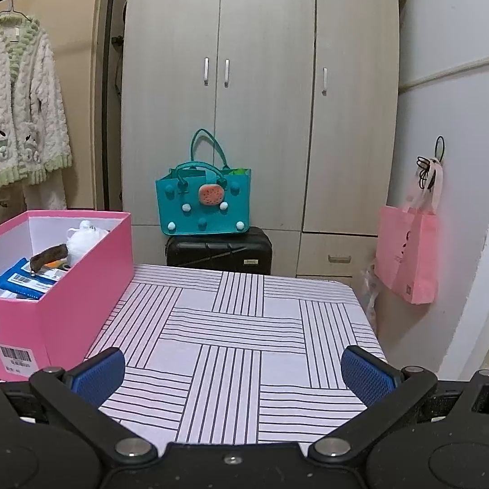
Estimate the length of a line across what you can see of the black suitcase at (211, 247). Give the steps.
True size ≈ 35.0 cm
Edge pixels: (166, 244), (271, 251)
Apparent size = √((271 − 166)² + (251 − 244)²) = 105 px
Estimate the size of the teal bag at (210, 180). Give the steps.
True size ≈ 30.3 cm
Edge pixels: (156, 182), (250, 180)
Apparent size = √((250 − 156)² + (182 − 180)²) = 94 px
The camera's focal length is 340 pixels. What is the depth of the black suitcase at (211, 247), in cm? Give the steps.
Depth = focal length × true size / apparent size = 340 × 35.0 / 105 = 113.3 cm
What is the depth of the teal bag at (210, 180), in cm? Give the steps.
Depth = focal length × true size / apparent size = 340 × 30.3 / 94 = 109.6 cm
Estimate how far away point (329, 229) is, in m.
1.307
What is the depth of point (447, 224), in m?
0.808
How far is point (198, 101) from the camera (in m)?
1.102
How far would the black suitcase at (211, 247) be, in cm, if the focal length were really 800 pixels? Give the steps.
Depth = focal length × true size / apparent size = 800 × 35.0 / 105 = 266.7 cm
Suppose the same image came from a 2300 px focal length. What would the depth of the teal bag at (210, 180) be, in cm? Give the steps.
Depth = focal length × true size / apparent size = 2300 × 30.3 / 94 = 741.4 cm
